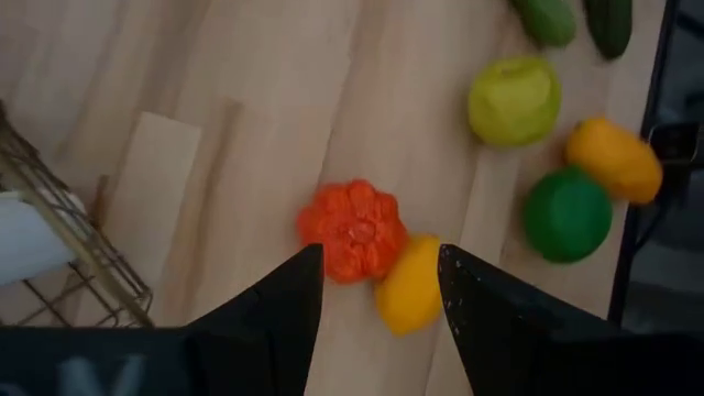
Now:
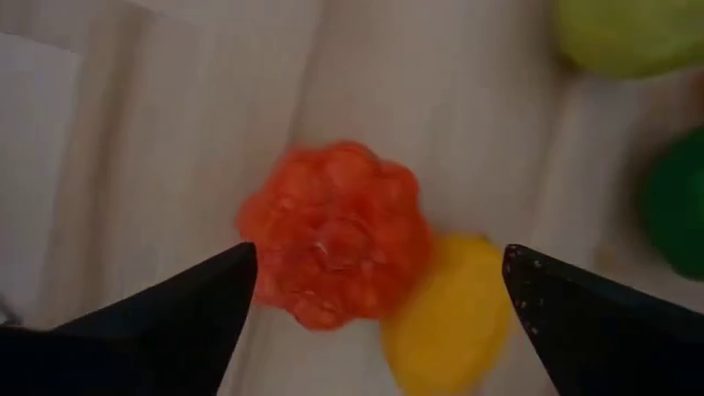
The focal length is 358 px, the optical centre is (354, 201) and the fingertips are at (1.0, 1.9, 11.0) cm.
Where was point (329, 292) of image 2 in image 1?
[354, 257]
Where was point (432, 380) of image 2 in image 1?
[409, 317]
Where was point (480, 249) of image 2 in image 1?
[431, 241]
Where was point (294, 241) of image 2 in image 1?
[334, 231]
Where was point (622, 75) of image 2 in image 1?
[506, 144]
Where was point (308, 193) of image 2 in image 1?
[341, 206]
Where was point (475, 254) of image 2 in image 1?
[429, 243]
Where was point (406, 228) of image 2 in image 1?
[392, 226]
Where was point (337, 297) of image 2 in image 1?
[358, 260]
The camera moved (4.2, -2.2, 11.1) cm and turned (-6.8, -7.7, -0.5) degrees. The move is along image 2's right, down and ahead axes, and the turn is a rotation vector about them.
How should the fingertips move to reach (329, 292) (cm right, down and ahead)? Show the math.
Same point in image 1: (354, 257)
Lens distortion: small
Corrected for the turn = (354, 257) rotated by (6.8, 7.7, 0.5) degrees = (402, 215)
Parallax in y = 215 - 292 = -77 px
Pixels from centre = 215 - 201 = 14 px
Depth = (focal length × move down - pixels from centre × move ahead) / parallax = (358 × (-2.2) - 14 × 11.1) / (-77) = (-787.6 - 155.4) / (-77) = -943 / (-77) = 12.2 cm
Right of the camera = (x - centre x) × depth / focal length = (329 - 354) × 12.2 / 358 = -0.9 cm
Down from the camera = (y - centre y) × depth / focal length = (292 - 201) × 12.2 / 358 = 3.1 cm
Offset = (right, down, depth) - fingertips = (-0.9, 3.1, 12.2) - (1.0, 1.9, 11.0) = (-1.9, 1.2, 1.2) cm
If I closed now, would that point be between the fingertips? maybe
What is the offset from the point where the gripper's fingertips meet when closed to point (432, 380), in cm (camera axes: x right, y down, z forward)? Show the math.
Same point in image 1: (409, 317)
Lens distortion: small
Corrected for the turn = (409, 317) rotated by (6.8, 7.7, 0.5) degrees = (456, 275)
Parallax in y = 275 - 380 = -105 px
Pixels from centre = 275 - 201 = 74 px
Depth = (focal length × move down - pixels from centre × move ahead) / parallax = (358 × (-2.2) - 74 × 11.1) / (-105) = (-787.6 - 821.4) / (-105) = -1609 / (-105) = 15.3 cm
Right of the camera = (x - centre x) × depth / focal length = (432 - 354) × 15.3 / 358 = 3.3 cm
Down from the camera = (y - centre y) × depth / focal length = (380 - 201) × 15.3 / 358 = 7.7 cm
Offset = (right, down, depth) - fingertips = (3.3, 7.7, 15.3) - (1.0, 1.9, 11.0) = (2.3, 5.8, 4.3) cm
If I closed now, would that point be between the fingertips? no
